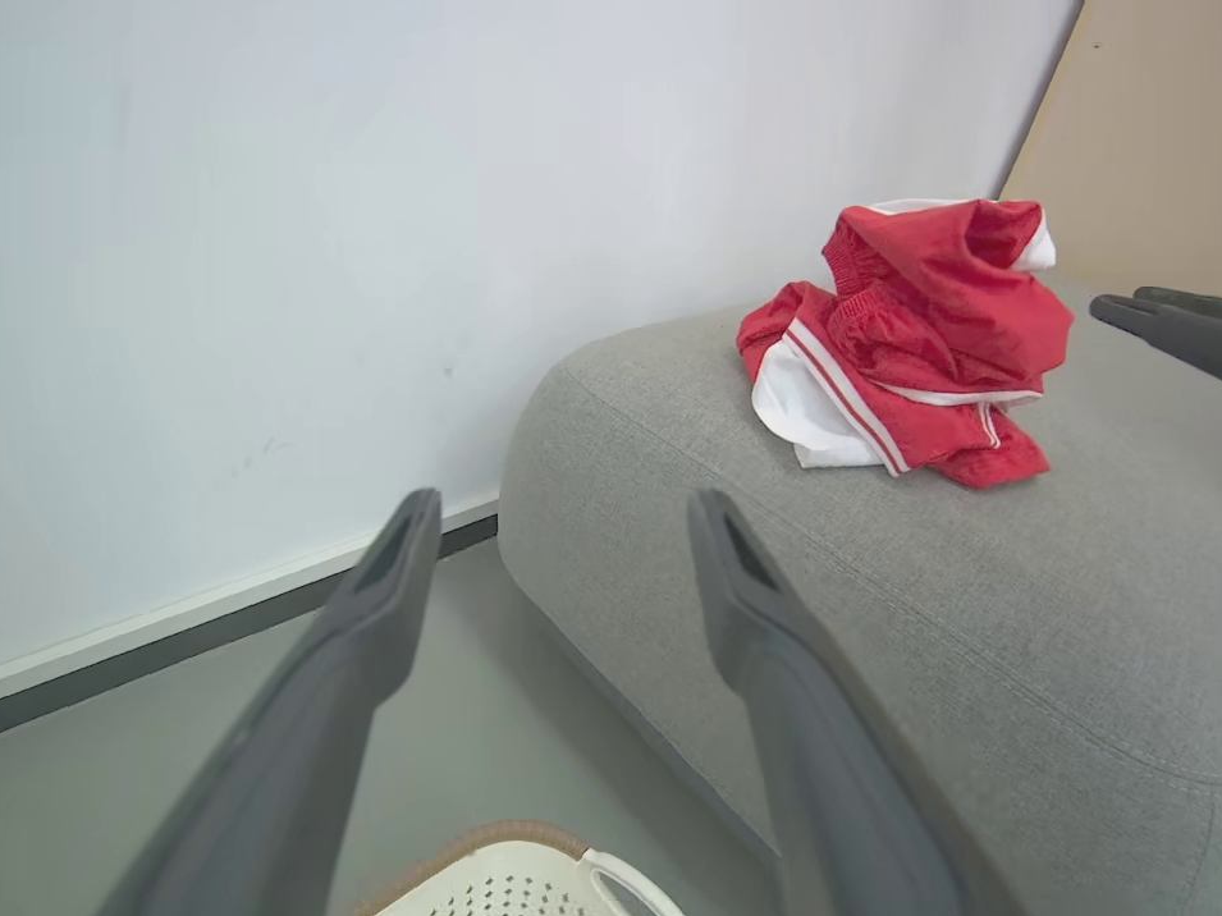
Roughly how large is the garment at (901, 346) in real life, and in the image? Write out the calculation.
Physical span: about 16.7 cm
Edges: (887, 468), (920, 200)
Span in the image = sqrt((920 - 887)^2 + (468 - 200)^2) = 270 px
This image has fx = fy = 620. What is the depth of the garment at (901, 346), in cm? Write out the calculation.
Depth = focal length * physical span / span in the image = 620 * 16.7 / 270 = 38.3 cm
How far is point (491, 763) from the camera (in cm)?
56.5
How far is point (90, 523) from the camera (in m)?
0.48
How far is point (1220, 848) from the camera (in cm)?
27.9
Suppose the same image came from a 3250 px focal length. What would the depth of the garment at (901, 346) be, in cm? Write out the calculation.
Depth = focal length * physical span / span in the image = 3250 * 16.7 / 270 = 201.0 cm
